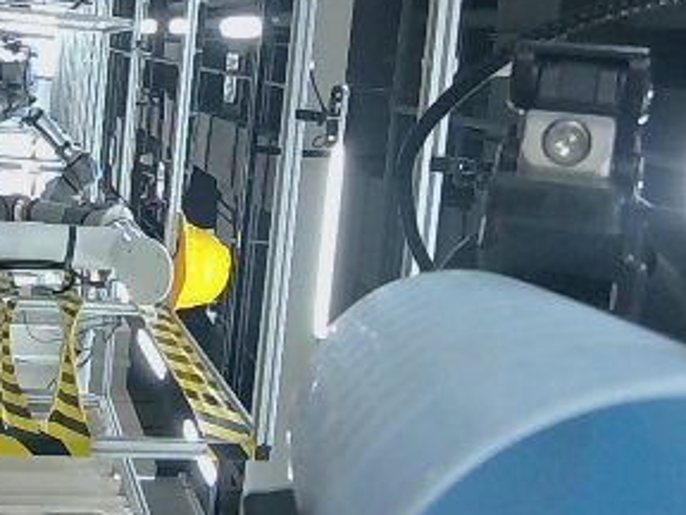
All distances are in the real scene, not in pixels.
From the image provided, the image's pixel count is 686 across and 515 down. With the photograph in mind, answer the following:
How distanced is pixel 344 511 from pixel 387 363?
0.101 feet

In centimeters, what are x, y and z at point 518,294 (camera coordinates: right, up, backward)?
(2.7, -0.5, -17.4)

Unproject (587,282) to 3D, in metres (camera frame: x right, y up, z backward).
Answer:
(0.053, -0.005, -0.253)

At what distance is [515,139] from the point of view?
0.824 ft

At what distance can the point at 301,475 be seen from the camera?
15.9 centimetres

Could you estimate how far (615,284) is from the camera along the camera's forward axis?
25.3cm

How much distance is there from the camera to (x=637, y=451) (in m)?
0.18

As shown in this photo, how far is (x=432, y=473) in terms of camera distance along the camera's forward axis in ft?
0.40

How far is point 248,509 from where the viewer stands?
154 mm

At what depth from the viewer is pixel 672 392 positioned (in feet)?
0.40

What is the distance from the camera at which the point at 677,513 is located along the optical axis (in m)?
0.18

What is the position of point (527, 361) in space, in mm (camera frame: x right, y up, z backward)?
(22, -12, -137)

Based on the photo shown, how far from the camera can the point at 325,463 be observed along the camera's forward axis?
0.15 meters
